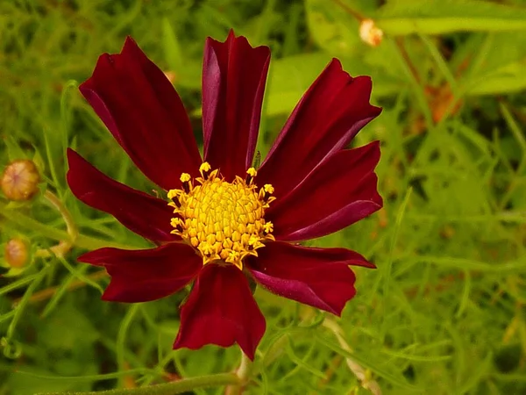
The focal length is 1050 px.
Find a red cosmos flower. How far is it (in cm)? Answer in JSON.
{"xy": [231, 190], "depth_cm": 18.9}
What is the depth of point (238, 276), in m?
0.178
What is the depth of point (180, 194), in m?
0.190
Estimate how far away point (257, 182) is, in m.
0.194
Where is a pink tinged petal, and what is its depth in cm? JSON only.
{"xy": [143, 115], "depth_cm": 18.5}
